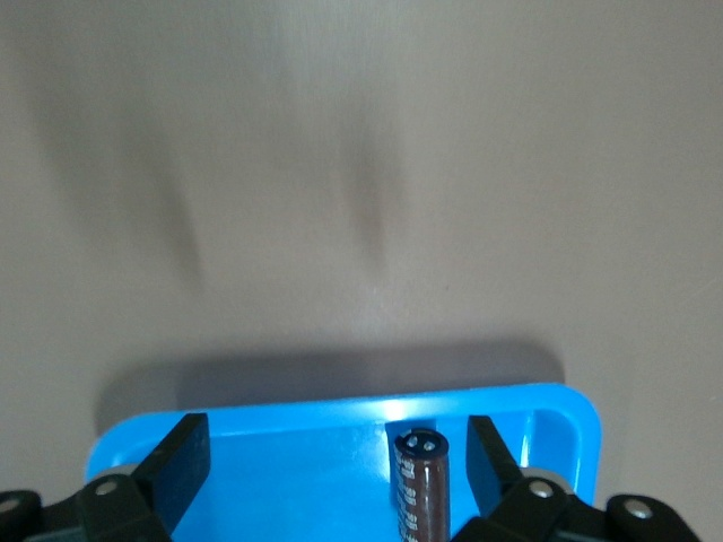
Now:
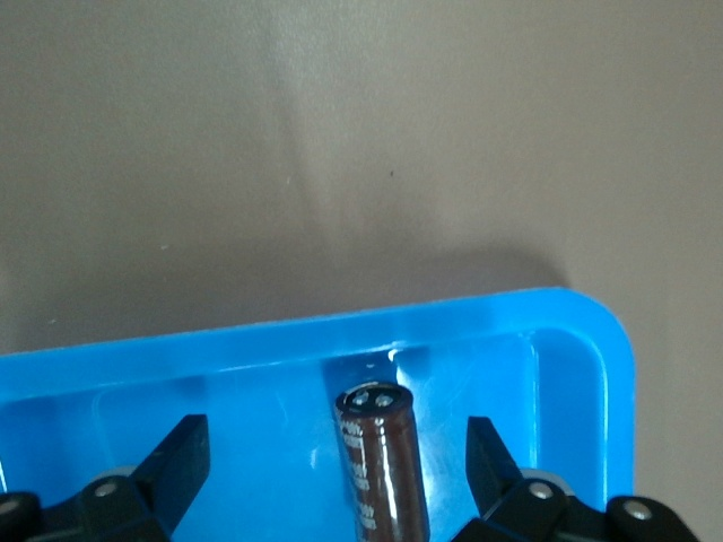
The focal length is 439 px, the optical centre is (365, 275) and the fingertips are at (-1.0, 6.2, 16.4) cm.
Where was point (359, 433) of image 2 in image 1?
[412, 468]
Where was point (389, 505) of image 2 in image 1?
[426, 515]
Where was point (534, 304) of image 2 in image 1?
[537, 394]
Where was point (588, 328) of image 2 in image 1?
[571, 410]
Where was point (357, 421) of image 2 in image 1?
[411, 460]
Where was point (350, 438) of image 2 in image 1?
[406, 471]
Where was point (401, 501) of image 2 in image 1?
[435, 513]
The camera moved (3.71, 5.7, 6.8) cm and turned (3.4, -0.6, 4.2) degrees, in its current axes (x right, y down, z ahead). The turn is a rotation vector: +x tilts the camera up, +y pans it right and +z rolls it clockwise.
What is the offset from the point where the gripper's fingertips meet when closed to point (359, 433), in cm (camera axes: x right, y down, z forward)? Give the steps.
In image 1: (412, 468)
Lens distortion: small
Corrected for the turn = (412, 468) rotated by (-3.4, 0.6, -4.2) degrees = (433, 496)
Parallax in x = 433 − 359 = 74 px
Pixels from centre = 433 − 365 = 68 px
Depth = (focal length × move right − pixels from centre × move ahead) ÷ parallax = (439 × 3.71 − 68 × 6.8) ÷ 74 = (1628.69 − 462.4) ÷ 74 = 1166.29 ÷ 74 = 15.8 cm
Right of the camera = (x − centre x) × depth ÷ focal length = (359 − 365) × 15.8 ÷ 439 = -0.2 cm
Down from the camera = (y − centre y) × depth ÷ focal length = (433 − 275) × 15.8 ÷ 439 = 5.7 cm
Offset = (right, down, depth) − fingertips = (-0.2, 5.7, 15.8) − (-1.0, 6.2, 16.4) = (0.8, -0.5, -0.6) cm
Is that point where the fingertips would close? yes
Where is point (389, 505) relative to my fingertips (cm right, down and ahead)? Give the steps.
In image 1: (426, 515)
Lens distortion: small
Corrected for the turn = (426, 515) rotated by (-3.4, 0.6, -4.2) degrees = (452, 545)
Parallax in x = 452 − 389 = 63 px
Pixels from centre = 452 − 365 = 87 px
Depth = (focal length × move right − pixels from centre × move ahead) ÷ parallax = (439 × 3.71 − 87 × 6.8) ÷ 63 = (1628.69 − 591.6) ÷ 63 = 1037.09 ÷ 63 = 16.5 cm
Right of the camera = (x − centre x) × depth ÷ focal length = (389 − 365) × 16.5 ÷ 439 = 0.9 cm
Down from the camera = (y − centre y) × depth ÷ focal length = (505 − 275) × 16.5 ÷ 439 = 8.6 cm
Offset = (right, down, depth) − fingertips = (0.9, 8.6, 16.5) − (-1.0, 6.2, 16.4) = (1.9, 2.4, 0.1) cm
Is that point where the fingertips would close? no
